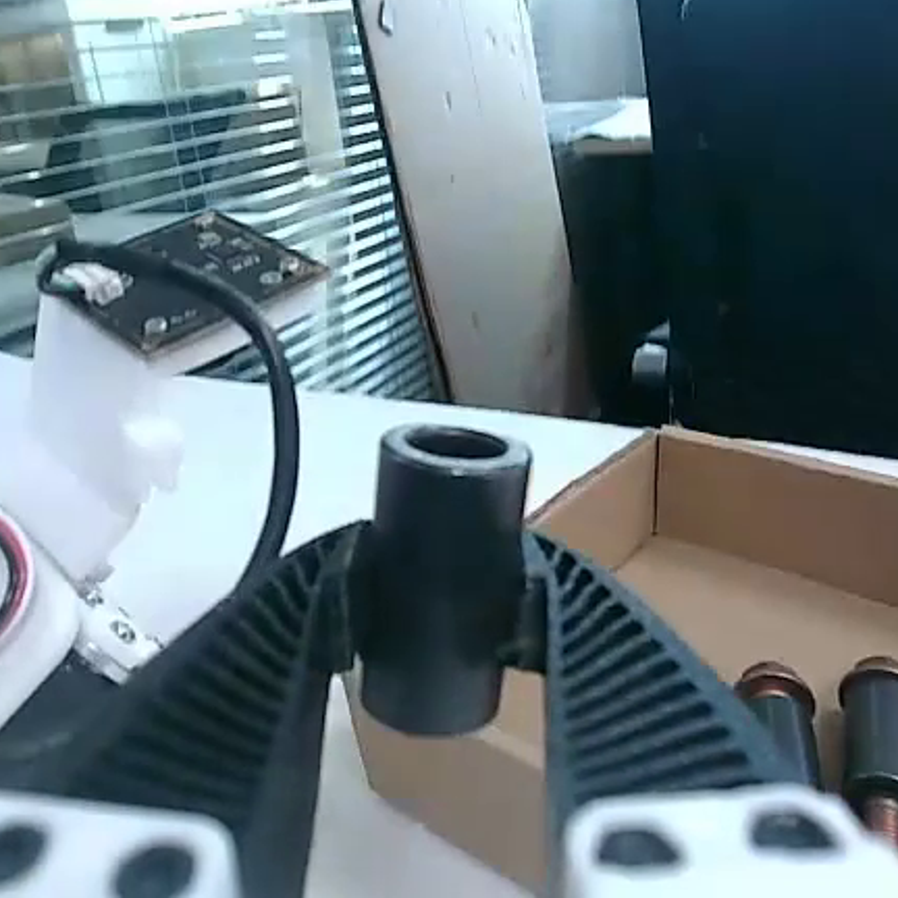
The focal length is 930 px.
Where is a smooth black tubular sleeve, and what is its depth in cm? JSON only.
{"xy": [443, 585], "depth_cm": 11.8}
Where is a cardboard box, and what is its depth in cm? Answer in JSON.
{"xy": [809, 564], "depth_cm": 31.0}
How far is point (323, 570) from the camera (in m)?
0.118
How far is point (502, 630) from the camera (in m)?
0.124
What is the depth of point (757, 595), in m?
0.312
